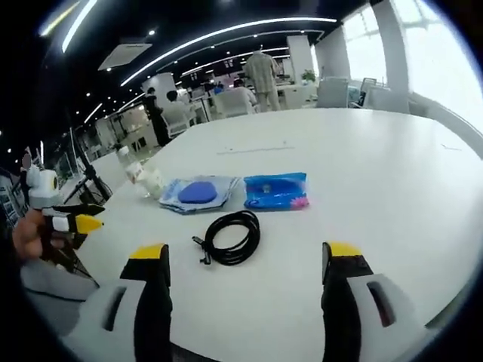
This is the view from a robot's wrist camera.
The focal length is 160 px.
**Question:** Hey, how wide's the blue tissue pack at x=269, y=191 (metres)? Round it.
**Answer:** about 0.07 m

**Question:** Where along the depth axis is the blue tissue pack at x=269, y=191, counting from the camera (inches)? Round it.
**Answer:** about 13 in

